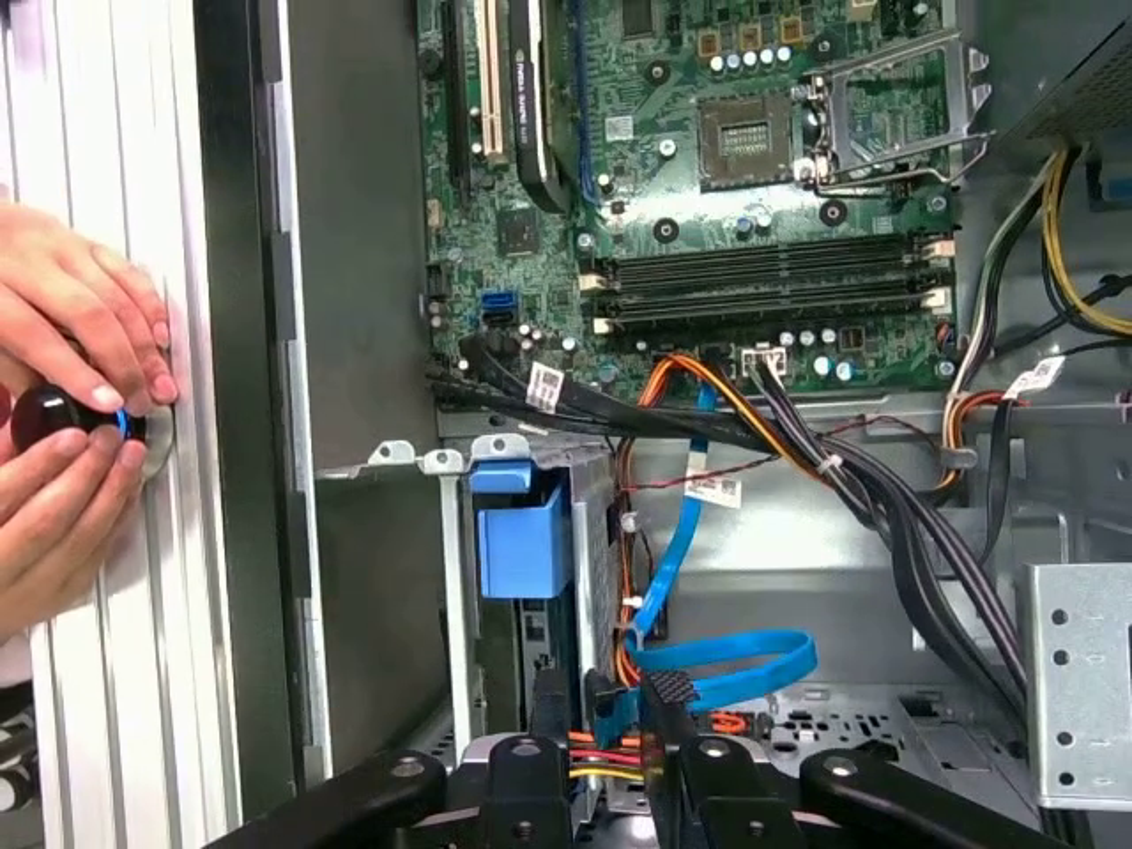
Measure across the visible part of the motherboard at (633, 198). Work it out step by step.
Actual span ≈ 24.5 cm
Edge pixels: (427, 198), (954, 198)
Apparent span = 954 − 427 = 527 px
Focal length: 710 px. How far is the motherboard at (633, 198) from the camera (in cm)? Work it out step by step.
Distance = focal length × actual span / apparent span = 710 × 24.5 / 527 = 33.0 cm
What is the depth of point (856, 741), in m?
0.30
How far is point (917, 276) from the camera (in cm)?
29.6
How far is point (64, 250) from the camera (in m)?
0.38
